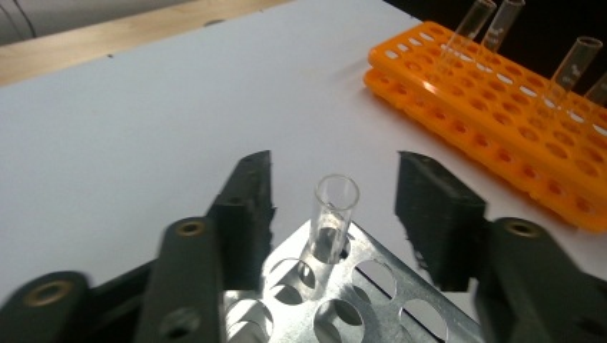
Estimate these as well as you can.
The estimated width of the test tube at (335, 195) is 1.4 centimeters.
